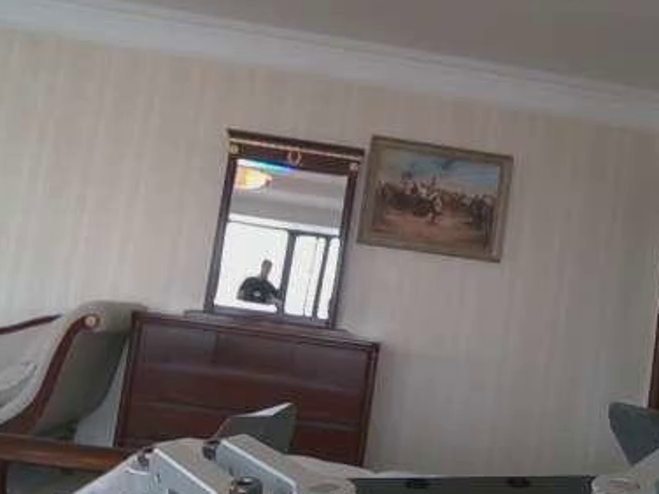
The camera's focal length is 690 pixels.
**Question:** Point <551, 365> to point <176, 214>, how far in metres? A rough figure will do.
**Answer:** About 2.1 meters.

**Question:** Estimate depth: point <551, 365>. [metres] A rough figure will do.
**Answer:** About 3.6 meters.

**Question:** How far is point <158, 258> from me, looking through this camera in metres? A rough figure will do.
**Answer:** About 3.7 meters.

